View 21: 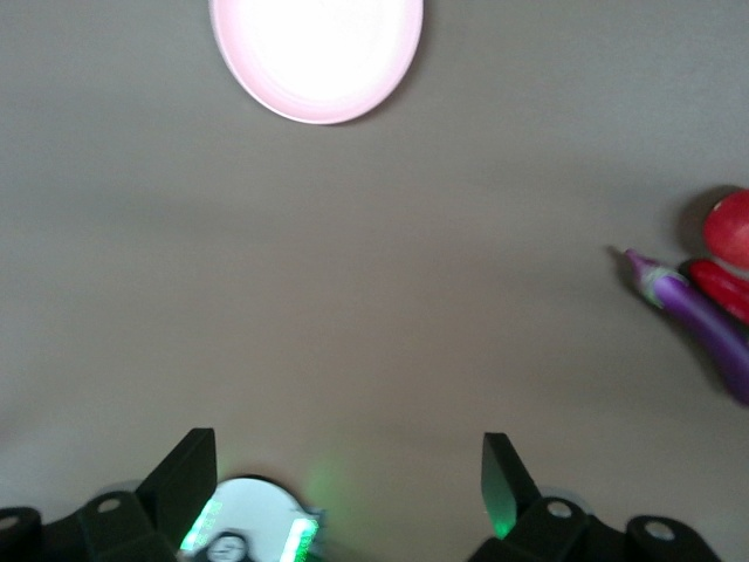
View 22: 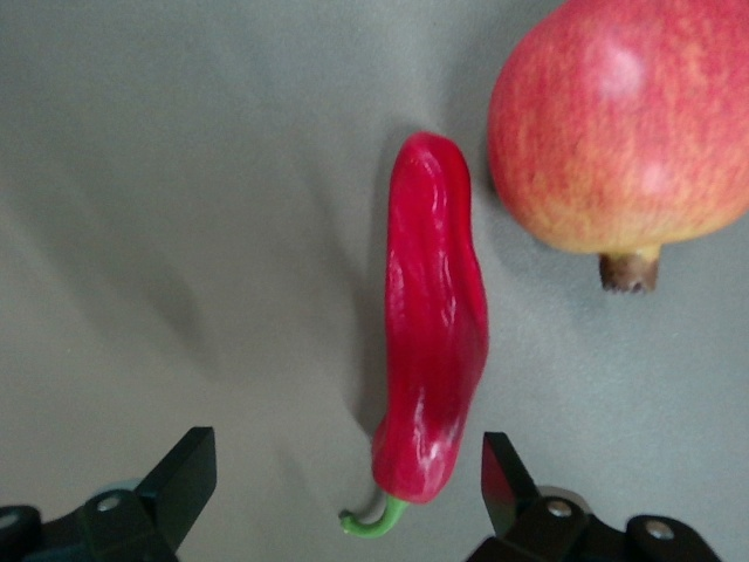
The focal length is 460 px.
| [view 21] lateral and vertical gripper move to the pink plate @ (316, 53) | 5.1 cm left, 26.5 cm up. |
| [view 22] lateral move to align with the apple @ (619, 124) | 6.8 cm right. |
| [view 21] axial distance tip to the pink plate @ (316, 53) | 30.2 cm. |
